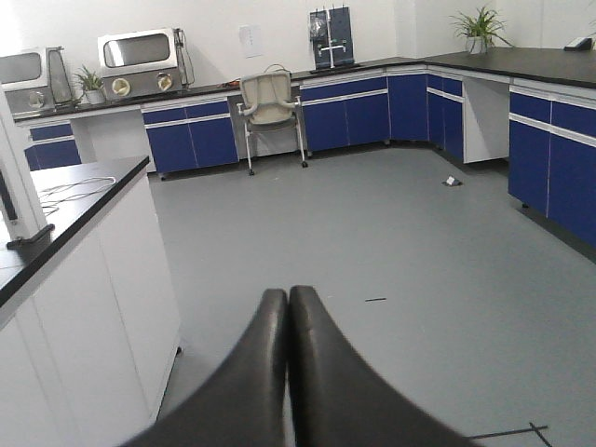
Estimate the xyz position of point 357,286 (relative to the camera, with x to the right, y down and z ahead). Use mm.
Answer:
(328, 378, 2093)

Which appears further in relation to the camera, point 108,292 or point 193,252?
point 193,252

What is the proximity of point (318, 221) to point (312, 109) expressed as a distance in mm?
1599

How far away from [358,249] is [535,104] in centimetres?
111.0

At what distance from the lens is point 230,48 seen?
174.18 inches

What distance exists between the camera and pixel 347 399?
0.069 metres

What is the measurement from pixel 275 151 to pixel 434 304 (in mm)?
2846

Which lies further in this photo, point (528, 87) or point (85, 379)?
point (528, 87)

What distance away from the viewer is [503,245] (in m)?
2.256

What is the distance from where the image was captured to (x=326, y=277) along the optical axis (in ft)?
7.242

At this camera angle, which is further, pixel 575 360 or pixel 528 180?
pixel 528 180

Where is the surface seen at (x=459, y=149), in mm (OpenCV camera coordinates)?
(1256, -391, 3312)

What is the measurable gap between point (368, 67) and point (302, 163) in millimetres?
1034

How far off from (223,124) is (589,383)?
339.0 cm

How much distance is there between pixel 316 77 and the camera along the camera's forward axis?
13.403 feet

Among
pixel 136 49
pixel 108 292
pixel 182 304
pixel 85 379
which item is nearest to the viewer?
pixel 85 379

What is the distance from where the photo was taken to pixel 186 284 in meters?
2.354

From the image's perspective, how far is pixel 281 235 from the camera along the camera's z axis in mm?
2766

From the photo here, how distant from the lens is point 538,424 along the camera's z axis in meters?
1.285

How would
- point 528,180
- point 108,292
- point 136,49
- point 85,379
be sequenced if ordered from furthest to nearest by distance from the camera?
point 136,49
point 528,180
point 108,292
point 85,379

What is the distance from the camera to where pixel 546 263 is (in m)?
2.051

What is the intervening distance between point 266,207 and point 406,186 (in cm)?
100.4

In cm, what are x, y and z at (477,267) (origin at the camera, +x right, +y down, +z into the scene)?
(87.7, 29.3, 210.3)
